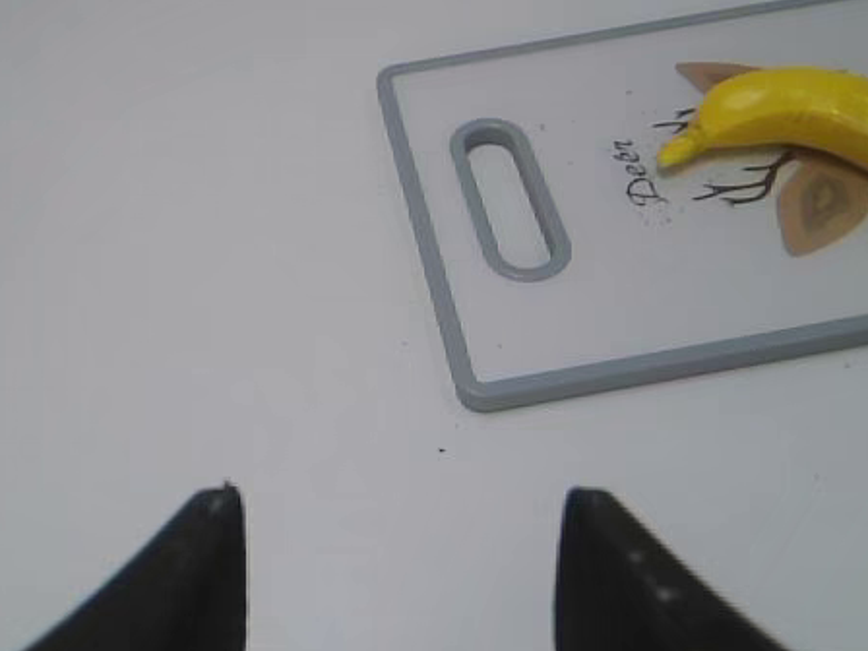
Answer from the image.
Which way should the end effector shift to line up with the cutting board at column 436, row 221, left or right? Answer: My answer: right.
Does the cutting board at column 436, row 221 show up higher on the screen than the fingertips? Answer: Yes.
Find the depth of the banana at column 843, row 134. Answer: 17.2 inches.
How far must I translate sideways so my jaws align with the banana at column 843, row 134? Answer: It's 8.1 inches right.
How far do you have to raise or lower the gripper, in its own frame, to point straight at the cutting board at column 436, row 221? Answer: Go 1.8 inches down.
